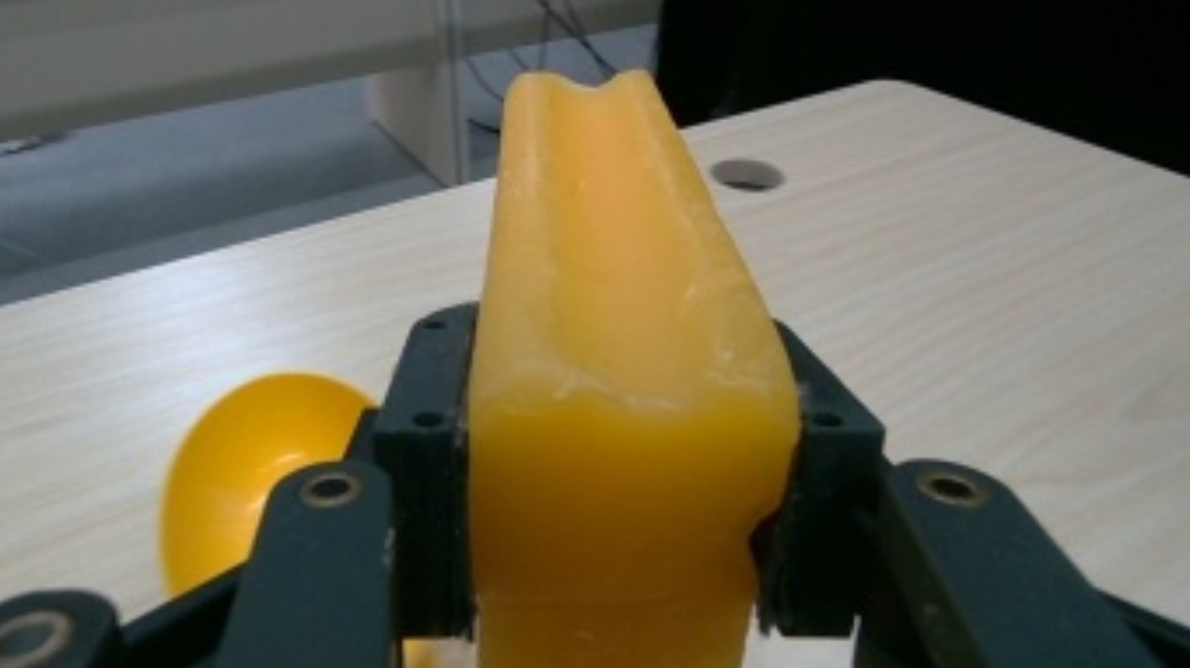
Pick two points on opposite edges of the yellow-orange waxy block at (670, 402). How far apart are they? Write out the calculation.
Physical size ≈ 3.1 cm
Edge pixels: (467, 402), (796, 402)
Size in the image = 796 − 467 = 329 px
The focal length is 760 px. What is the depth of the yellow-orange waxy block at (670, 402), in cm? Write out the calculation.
Distance = focal length × physical size / size in the image = 760 × 3.1 / 329 = 7.2 cm
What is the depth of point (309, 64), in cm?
156.0
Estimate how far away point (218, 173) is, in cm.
219.2
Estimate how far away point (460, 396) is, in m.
0.080
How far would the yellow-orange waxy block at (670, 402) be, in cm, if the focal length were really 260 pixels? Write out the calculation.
Distance = focal length × physical size / size in the image = 260 × 3.1 / 329 = 2.4 cm
